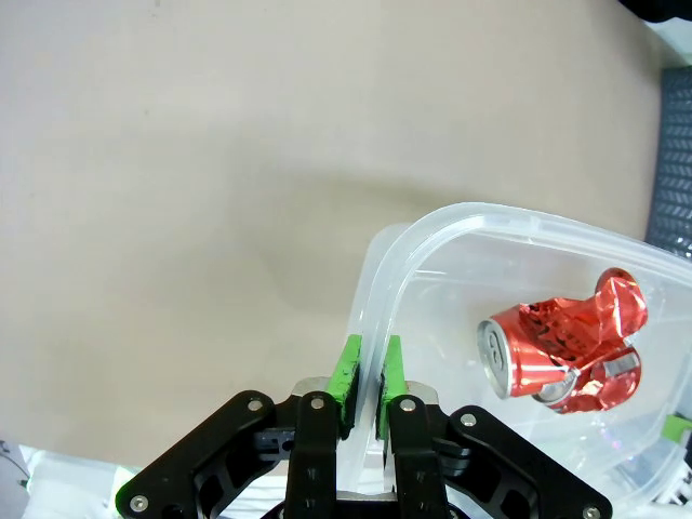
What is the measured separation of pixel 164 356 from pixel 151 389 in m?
0.039

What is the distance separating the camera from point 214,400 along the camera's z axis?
33.0cm

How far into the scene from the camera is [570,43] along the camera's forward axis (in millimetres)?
321

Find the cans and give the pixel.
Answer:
(562,347)

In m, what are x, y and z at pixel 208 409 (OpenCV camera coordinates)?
(-0.127, 0.133, 0.331)

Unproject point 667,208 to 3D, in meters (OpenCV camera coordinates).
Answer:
(0.405, -0.072, 0.371)

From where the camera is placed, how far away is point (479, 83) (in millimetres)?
312

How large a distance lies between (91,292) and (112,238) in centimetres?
5.2

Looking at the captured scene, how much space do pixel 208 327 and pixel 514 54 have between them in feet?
1.222

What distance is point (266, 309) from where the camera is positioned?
32.0cm

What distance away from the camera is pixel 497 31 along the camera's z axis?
0.302 metres

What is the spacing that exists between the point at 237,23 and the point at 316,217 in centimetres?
17.0

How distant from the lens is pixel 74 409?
0.299m

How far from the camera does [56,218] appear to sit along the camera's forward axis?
258 millimetres

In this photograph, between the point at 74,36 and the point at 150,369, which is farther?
the point at 150,369

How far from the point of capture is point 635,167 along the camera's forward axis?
1.250 feet

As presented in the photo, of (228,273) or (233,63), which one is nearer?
(233,63)

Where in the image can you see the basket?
(381, 291)
